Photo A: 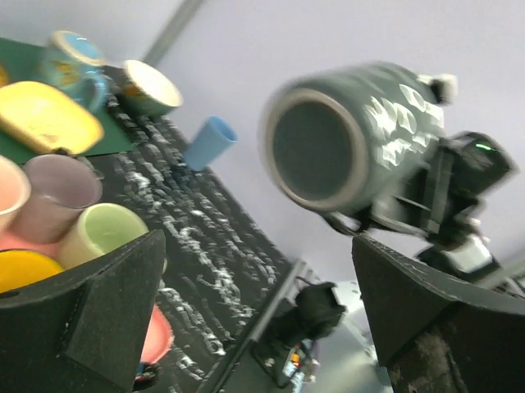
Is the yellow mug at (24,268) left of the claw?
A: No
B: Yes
B
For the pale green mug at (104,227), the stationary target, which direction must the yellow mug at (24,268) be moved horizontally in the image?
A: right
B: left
A
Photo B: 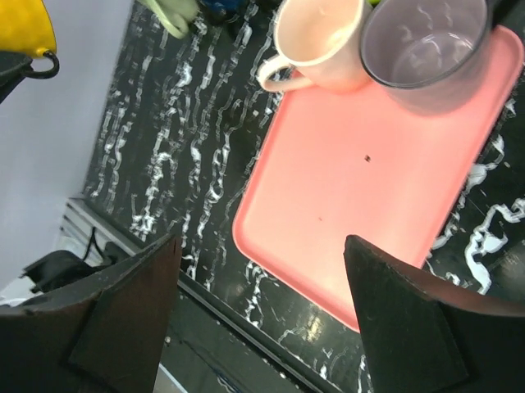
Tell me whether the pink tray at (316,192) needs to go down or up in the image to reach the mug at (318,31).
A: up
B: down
A
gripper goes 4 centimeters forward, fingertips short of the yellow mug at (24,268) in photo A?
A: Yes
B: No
A
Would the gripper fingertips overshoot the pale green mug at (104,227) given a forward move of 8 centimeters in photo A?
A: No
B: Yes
A
